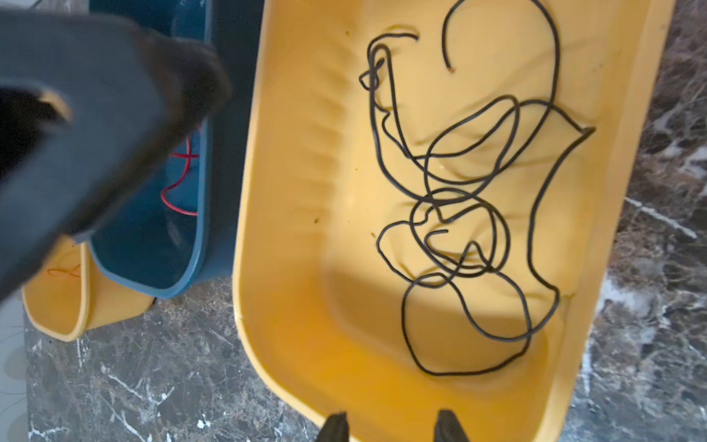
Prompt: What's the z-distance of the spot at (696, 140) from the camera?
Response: 12.4 centimeters

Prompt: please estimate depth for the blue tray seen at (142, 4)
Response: 31.4 centimeters

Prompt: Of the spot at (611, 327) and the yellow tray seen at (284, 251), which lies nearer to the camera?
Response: the spot at (611, 327)

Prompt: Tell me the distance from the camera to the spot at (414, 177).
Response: 19.5 centimeters

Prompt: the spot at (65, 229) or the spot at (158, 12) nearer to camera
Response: the spot at (65, 229)

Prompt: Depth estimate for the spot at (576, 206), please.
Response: 14.5 centimeters

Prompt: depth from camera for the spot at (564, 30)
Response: 14.9 centimeters

